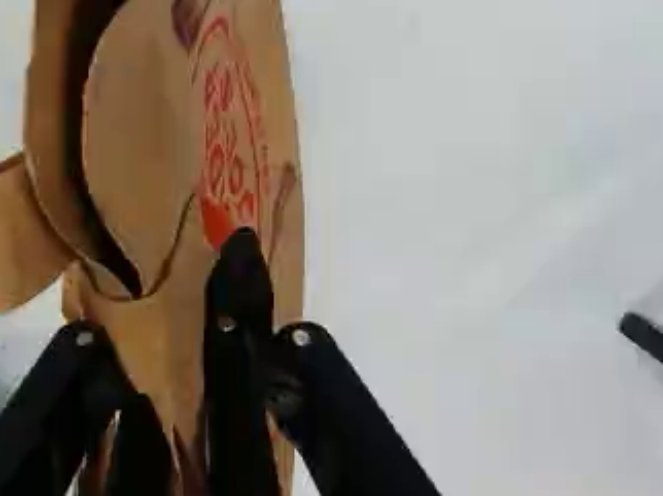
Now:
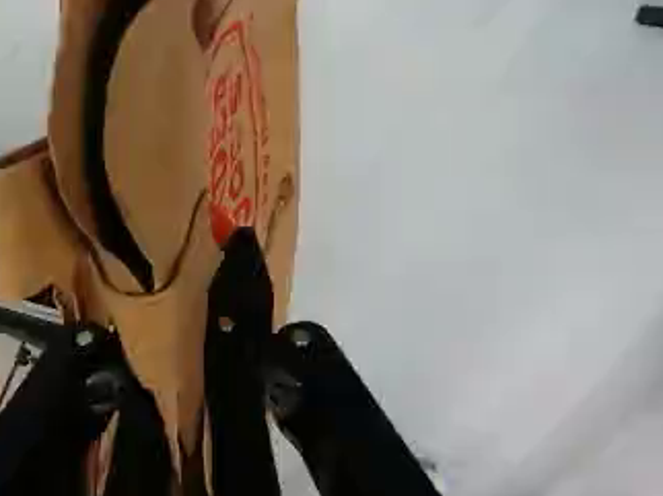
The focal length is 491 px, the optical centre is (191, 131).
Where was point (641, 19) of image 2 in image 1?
[623, 328]
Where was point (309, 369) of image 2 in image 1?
on the gripper
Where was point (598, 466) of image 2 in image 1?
out of view
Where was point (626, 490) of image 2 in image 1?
out of view
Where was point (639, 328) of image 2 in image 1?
out of view
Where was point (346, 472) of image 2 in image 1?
on the gripper
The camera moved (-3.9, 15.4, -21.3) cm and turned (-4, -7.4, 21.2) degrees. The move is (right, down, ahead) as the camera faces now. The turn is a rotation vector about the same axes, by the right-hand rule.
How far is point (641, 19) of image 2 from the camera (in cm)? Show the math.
Match in image 1: (623, 328)
Lens distortion: small
Without the rotation = (623, 328) rotated by (4, 7.4, -21.2) degrees = (786, 114)
Parallax in x = 786 − 641 = 145 px
Pixels from centre = 786 − 191 = 595 px
Depth = (focal length × move right − pixels from centre × move ahead) ÷ parallax = (491 × (-3.9) − 595 × (-21.3)) ÷ 145 = (-1914.9 − (-12673.5)) ÷ 145 = 10758.6 ÷ 145 = 74.2 cm
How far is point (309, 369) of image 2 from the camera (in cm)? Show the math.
Match in image 1: it moves with the camera, so can't triangulate
Estimated depth ≈ 11.6 cm
